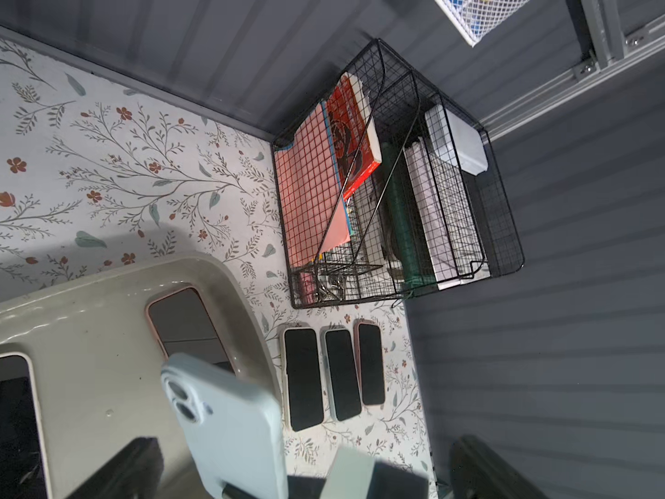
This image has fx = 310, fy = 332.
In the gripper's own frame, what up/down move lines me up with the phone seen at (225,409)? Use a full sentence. The up/down offset of the phone seen at (225,409) from the tool axis, in gripper coordinates, is 3.9 cm down.
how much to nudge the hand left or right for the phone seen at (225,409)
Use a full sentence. The arm's lateral step to align the jaws with the phone seen at (225,409) is 3.8 cm left.
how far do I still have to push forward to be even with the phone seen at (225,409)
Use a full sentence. Ignoring sideways offset, the phone seen at (225,409) is ahead of the fingertips along the tool axis by 4.9 cm.
